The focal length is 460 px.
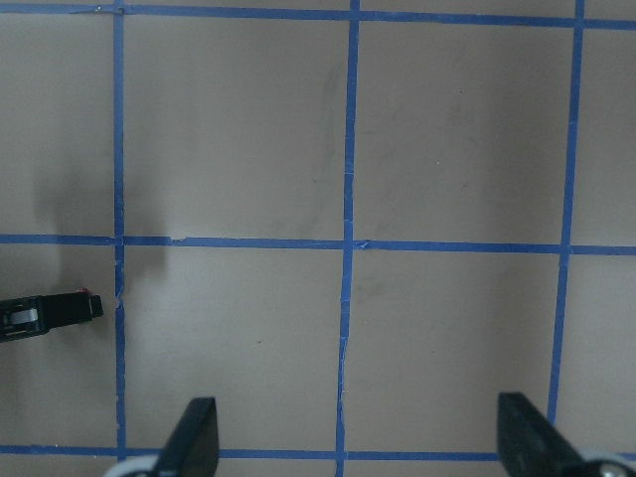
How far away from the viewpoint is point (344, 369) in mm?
508

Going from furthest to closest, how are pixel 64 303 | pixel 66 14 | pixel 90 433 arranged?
1. pixel 90 433
2. pixel 66 14
3. pixel 64 303

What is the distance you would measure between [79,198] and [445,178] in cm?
38.9

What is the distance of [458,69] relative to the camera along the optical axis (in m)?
0.48

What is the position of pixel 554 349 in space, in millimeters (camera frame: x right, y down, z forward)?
(261, 121, 512)

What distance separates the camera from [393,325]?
1.659 ft

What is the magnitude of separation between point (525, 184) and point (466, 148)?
0.246 feet

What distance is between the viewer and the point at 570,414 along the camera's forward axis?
519 mm

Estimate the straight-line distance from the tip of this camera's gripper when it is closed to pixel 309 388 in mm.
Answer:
365

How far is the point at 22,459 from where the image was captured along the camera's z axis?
1.660ft

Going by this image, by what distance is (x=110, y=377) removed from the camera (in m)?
0.50

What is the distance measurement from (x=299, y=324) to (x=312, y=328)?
1.5cm

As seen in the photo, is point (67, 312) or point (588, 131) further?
point (588, 131)

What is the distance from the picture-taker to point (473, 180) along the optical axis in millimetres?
494

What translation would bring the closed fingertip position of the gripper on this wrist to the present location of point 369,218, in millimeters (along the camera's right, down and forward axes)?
(41, -81, 335)

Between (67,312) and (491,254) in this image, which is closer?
(67,312)

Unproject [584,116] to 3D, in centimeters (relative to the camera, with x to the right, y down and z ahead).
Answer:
(28.3, -13.2, 49.1)

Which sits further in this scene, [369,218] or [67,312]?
[369,218]

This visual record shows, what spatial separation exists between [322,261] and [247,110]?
0.582 feet

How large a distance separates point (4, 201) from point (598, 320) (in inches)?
25.77

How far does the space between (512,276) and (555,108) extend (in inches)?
7.27

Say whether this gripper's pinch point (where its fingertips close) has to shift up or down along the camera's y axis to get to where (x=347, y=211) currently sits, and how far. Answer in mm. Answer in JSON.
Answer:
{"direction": "up", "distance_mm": 89}

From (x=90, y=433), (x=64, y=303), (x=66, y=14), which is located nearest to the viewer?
(x=64, y=303)

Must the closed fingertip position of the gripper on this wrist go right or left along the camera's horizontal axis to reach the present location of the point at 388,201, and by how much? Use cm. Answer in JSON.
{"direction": "right", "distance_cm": 6.1}

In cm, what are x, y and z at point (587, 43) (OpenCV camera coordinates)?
(28.3, -20.8, 48.4)

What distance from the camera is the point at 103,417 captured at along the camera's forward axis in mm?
504

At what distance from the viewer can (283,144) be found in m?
0.49
